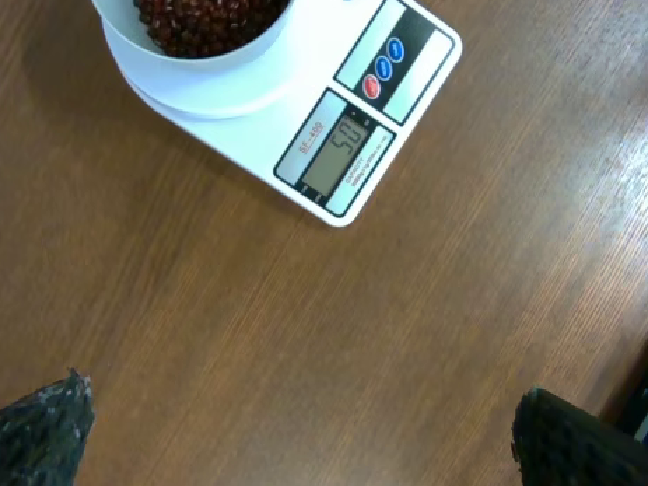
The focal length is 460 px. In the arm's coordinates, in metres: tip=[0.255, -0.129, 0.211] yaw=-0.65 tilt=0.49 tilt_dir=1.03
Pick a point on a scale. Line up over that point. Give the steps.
Scale: at (307, 114)
Going straight down, the gripper lands at: (327, 306)
Gap right in the image ≈ -0.013 m
Gap up in the image ≈ 0.127 m
Image right, in the arm's axes = (cos(yaw), sin(yaw)) = (cos(-0.65), sin(-0.65)) = (0.796, -0.605)
Image up, in the arm's axes = (-sin(yaw), cos(yaw)) = (0.605, 0.796)
Move = gap right × image right + gap up × image up = -0.013 × (0.796, -0.605) + 0.127 × (0.605, 0.796) = (0.066, 0.109) m
Target = tip + move = (0.255, -0.129) + (0.066, 0.109) = (0.321, -0.020) m
Distance to move = √(0.066² + 0.109²) = 0.127 m
Already lined up (within 0.02 m)? 0.127 ≥ 0.02, so no
